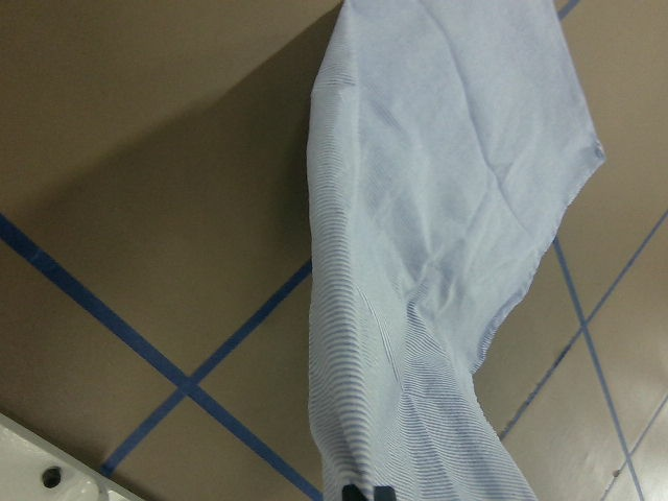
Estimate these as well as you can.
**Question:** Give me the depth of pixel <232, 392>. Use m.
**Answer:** 0.372 meters

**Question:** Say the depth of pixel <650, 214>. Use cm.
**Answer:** 72.2 centimeters

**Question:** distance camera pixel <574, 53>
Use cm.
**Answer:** 52.3 centimeters

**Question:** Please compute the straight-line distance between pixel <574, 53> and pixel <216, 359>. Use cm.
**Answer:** 48.4 centimeters

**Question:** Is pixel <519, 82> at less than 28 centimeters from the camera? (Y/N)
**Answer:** N

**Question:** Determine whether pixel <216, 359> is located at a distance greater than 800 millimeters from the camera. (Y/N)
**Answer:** N

